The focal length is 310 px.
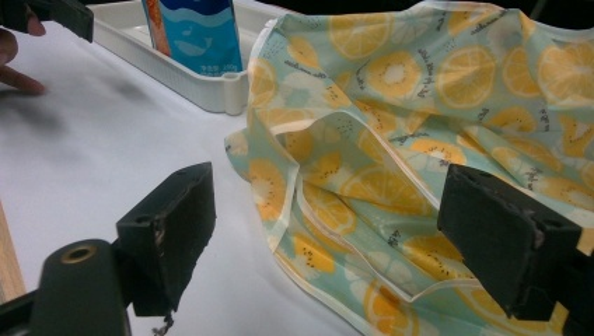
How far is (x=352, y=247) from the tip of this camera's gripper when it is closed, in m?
0.064

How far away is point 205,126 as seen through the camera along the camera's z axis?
275 mm

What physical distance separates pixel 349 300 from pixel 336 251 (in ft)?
0.086

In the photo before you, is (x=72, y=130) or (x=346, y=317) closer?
(x=346, y=317)

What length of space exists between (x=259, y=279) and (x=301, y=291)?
0.078 ft

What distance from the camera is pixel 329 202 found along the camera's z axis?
0.195 metres

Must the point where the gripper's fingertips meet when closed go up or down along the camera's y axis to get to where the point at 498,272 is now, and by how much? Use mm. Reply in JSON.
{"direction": "down", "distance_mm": 19}

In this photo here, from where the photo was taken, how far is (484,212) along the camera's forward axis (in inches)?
3.09

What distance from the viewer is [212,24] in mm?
259

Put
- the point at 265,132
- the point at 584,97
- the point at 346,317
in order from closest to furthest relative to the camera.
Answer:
1. the point at 346,317
2. the point at 265,132
3. the point at 584,97

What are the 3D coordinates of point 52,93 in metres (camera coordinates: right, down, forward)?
(-0.249, -0.076, 0.309)

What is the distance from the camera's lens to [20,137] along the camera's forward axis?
0.250 metres

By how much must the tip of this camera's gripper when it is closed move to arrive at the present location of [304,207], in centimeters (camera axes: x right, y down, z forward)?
(-0.4, 1.6, 5.9)

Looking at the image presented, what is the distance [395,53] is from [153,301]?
25.2cm

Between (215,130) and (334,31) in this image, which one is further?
(215,130)

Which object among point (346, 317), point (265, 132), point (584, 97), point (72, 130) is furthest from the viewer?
point (72, 130)

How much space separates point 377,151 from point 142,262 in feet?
0.416

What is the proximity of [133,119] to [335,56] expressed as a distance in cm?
19.0

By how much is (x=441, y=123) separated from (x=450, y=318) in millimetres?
181

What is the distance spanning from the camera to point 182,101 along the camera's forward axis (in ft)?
1.012

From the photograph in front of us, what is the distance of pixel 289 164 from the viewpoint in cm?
17.8

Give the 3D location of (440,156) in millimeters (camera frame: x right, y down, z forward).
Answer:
(121, -10, 254)

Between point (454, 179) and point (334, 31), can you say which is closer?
point (454, 179)

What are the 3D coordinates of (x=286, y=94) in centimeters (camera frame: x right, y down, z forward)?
(-0.6, -4.4, 18.5)

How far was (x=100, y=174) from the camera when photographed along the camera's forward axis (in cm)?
22.0

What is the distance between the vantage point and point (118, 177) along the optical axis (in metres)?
0.220

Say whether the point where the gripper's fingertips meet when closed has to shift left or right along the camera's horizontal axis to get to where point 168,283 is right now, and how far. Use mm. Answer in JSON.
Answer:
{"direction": "left", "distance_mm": 37}
